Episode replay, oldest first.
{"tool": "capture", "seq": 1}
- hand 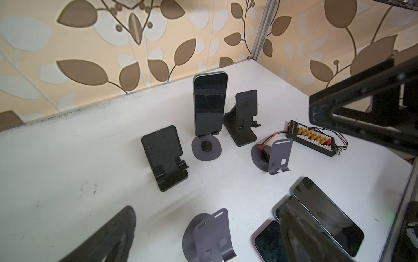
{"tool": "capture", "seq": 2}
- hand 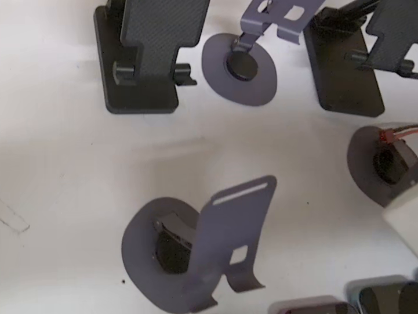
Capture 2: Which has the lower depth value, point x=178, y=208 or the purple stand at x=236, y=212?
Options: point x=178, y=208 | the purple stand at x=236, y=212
the purple stand at x=236, y=212
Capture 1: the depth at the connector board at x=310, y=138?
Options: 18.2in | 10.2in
18.2in
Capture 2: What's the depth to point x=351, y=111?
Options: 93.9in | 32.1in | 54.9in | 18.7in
18.7in
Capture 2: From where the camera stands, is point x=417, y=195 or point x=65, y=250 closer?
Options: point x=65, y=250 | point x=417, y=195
point x=417, y=195
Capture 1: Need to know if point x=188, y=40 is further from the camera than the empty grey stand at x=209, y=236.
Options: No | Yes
Yes
